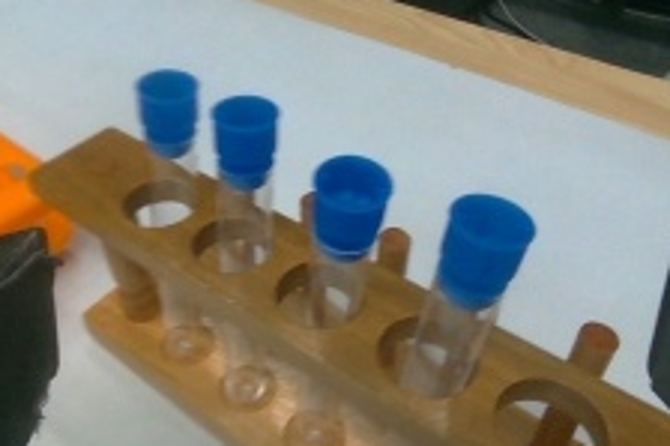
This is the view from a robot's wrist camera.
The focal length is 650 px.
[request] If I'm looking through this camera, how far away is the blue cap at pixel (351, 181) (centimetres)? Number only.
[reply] 13.6
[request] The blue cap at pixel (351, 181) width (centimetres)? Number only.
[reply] 1.4
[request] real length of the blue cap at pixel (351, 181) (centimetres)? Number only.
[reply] 2.2
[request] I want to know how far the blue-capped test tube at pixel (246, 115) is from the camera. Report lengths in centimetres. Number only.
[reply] 15.6
